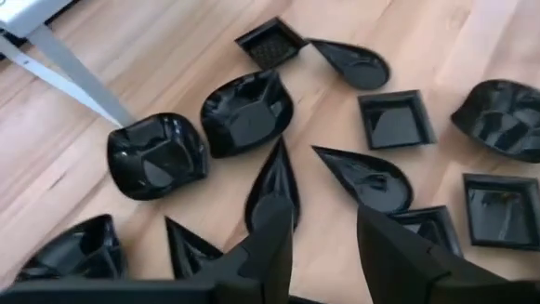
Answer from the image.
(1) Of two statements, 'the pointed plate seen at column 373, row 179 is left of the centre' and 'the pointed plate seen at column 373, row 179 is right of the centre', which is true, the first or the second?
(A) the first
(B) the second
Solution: B
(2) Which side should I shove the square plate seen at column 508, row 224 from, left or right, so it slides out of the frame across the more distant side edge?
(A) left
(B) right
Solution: B
